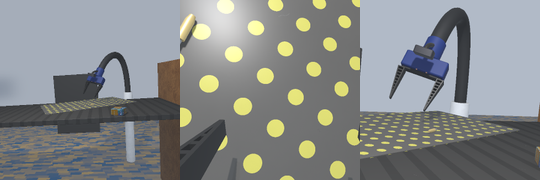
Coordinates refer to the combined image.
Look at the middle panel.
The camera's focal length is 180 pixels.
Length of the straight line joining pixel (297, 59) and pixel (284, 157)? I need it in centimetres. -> 11 centimetres
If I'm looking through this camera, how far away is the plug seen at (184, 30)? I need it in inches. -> 8 inches
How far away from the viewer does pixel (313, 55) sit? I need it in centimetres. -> 22 centimetres
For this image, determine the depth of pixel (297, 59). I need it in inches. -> 9 inches
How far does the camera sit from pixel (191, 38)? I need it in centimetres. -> 21 centimetres
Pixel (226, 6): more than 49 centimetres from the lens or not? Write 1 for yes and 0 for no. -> 0
